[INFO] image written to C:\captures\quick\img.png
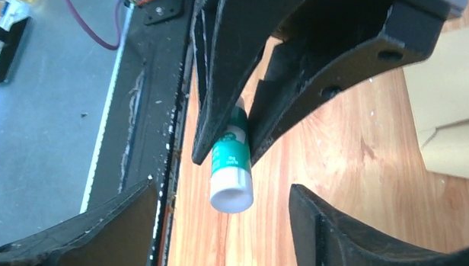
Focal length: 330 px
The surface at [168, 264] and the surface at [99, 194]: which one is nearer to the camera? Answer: the surface at [168, 264]
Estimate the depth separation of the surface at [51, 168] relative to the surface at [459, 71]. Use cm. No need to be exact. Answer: 21 centimeters
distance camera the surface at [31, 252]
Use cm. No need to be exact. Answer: 7 centimeters
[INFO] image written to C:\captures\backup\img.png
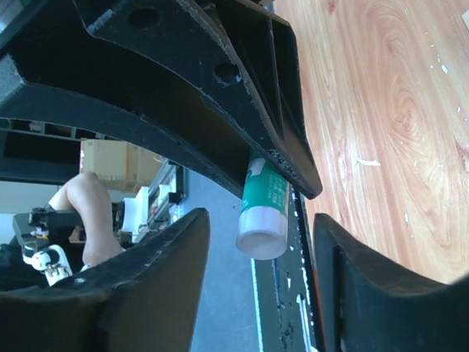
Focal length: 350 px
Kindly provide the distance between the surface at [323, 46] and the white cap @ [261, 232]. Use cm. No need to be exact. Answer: 36 centimeters
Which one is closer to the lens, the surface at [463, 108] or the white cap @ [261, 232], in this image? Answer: the white cap @ [261, 232]
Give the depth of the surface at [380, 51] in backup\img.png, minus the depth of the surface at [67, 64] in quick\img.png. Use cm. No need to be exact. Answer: -25 centimeters
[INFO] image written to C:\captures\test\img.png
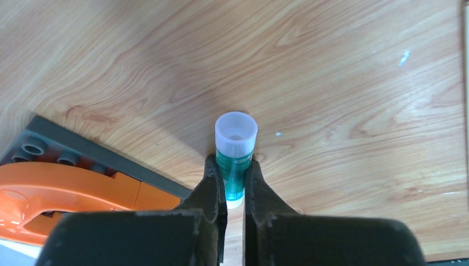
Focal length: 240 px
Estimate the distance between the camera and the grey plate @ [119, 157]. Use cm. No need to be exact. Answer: 14 centimeters
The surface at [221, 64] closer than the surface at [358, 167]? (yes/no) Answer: yes
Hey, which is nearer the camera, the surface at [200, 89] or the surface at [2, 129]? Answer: the surface at [200, 89]
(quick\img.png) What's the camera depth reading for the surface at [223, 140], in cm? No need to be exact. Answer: 16 centimeters
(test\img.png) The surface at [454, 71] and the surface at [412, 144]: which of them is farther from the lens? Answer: the surface at [412, 144]
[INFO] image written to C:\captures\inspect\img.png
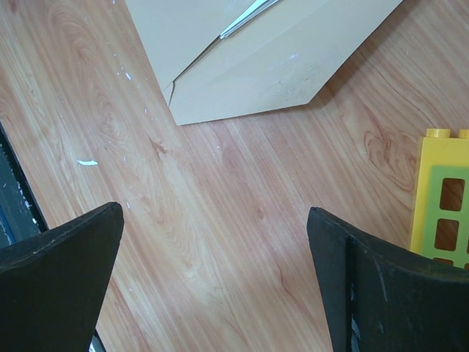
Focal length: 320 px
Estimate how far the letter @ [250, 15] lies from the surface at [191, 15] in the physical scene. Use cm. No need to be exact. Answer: 5 centimeters
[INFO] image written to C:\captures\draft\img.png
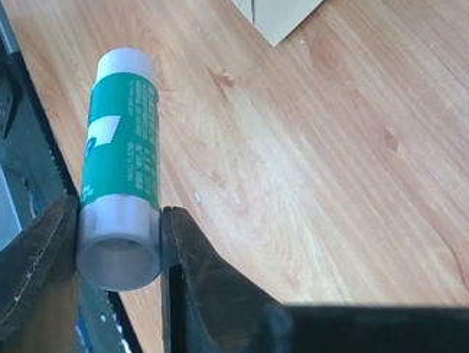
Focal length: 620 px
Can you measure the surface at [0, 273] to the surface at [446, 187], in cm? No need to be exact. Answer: 18 centimeters
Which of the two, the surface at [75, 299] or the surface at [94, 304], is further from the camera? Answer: the surface at [94, 304]
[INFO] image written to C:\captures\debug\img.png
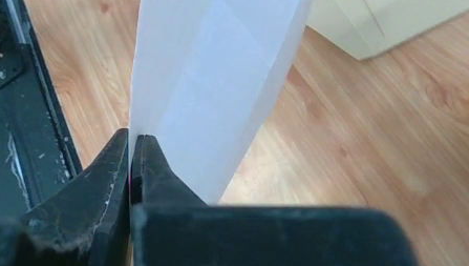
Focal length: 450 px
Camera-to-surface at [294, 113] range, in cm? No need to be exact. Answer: 48 centimeters
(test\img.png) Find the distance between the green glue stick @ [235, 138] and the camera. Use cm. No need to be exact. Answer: 11 centimeters
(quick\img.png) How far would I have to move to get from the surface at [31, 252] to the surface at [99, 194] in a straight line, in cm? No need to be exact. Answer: 37 centimeters
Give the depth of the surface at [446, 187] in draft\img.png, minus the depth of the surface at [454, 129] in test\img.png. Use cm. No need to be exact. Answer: 11 centimeters
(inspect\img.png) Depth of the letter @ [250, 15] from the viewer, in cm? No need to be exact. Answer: 23 centimeters
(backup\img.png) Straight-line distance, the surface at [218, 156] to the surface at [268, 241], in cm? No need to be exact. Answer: 4 centimeters
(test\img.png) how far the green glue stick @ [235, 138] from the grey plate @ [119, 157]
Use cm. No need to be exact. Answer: 8 centimeters
